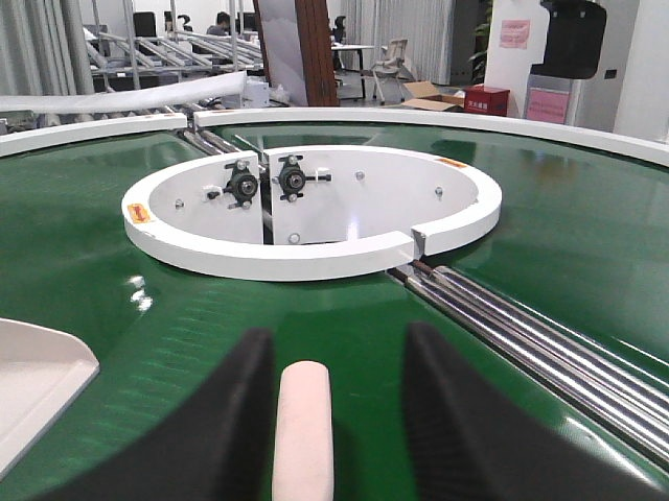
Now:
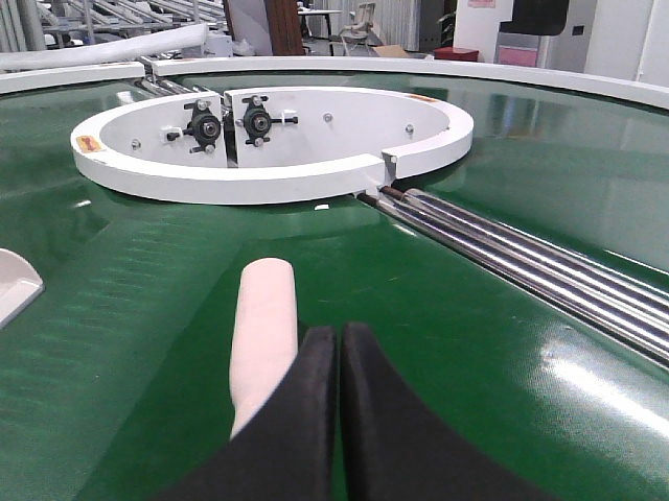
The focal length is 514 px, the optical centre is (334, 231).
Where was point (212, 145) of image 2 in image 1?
[249, 201]
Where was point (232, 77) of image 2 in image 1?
[269, 128]
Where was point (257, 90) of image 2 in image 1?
[293, 149]
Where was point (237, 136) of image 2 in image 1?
[273, 191]
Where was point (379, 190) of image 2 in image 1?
[409, 264]
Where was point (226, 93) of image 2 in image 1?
[264, 152]
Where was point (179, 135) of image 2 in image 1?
[219, 193]
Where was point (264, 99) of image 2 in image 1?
[300, 158]
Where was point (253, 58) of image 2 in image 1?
[288, 109]
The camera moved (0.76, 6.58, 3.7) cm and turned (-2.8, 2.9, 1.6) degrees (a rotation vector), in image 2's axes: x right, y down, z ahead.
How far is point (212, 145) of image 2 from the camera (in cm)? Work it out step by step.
Match in image 1: (249, 201)
Lens distortion: small
With the camera's turn undone = (249, 201) rotated by (2.8, -2.9, -1.6) degrees = (220, 178)
Parallax in y = 178 − 145 = 33 px
Pixels from centre = 178 − 231 = -53 px
Depth = (focal length × move down − pixels from centre × move ahead) ÷ parallax = (514 × 6.58 − (-53) × 3.7) ÷ 33 = (3382.12 − (-196.1)) ÷ 33 = 3578.22 ÷ 33 = 108.4 cm
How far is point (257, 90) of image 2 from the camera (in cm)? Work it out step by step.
Match in image 1: (293, 149)
Lens distortion: small
With the camera's turn undone = (293, 149) rotated by (2.8, -2.9, -1.6) degrees = (264, 124)
Parallax in y = 124 − 90 = 34 px
Pixels from centre = 124 − 231 = -107 px
Depth = (focal length × move down − pixels from centre × move ahead) ÷ parallax = (514 × 6.58 − (-107) × 3.7) ÷ 34 = (3382.12 − (-395.9)) ÷ 34 = 3778.02 ÷ 34 = 111.1 cm
